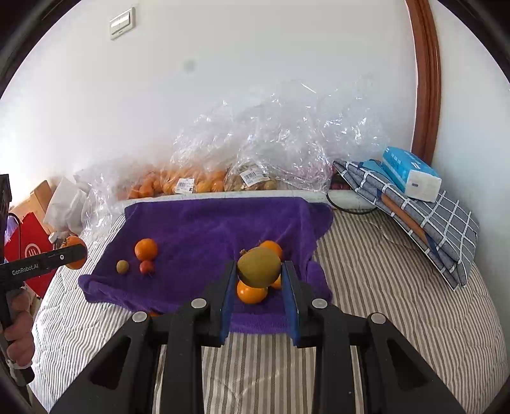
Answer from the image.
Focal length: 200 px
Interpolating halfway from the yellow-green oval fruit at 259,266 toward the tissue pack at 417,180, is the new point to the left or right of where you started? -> Right.
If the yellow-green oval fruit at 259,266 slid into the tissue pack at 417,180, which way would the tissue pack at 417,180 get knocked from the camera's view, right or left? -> Right.
